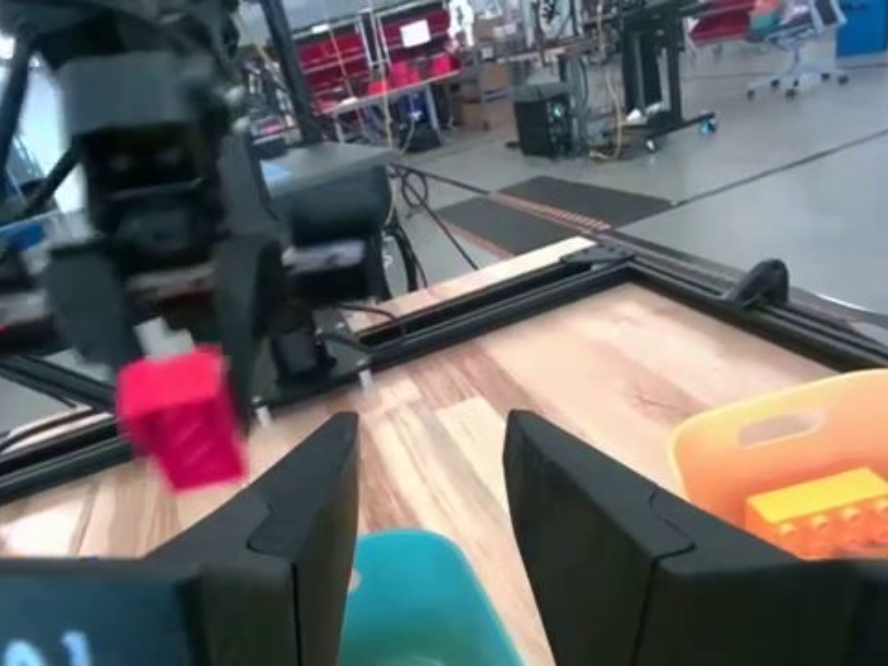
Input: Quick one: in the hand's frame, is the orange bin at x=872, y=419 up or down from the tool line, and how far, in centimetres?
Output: It's 9.2 cm down in the gripper's frame.
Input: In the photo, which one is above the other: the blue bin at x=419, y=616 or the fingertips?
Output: In the photo, the fingertips are above the blue bin at x=419, y=616.
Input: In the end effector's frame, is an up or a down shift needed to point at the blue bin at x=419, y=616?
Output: The gripper should go down.
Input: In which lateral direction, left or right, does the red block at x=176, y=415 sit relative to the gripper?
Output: I'd say left.
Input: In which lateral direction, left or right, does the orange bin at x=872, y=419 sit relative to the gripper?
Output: Right.
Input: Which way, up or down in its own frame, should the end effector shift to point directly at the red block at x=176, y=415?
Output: The gripper should go down.
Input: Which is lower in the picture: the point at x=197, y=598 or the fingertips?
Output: The point at x=197, y=598 is lower in the picture.
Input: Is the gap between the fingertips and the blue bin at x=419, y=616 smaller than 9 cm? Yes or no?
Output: No
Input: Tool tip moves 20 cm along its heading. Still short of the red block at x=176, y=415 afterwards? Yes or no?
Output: No
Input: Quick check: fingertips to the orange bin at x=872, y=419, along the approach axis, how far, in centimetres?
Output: Roughly 17.5 cm ahead of the tips.
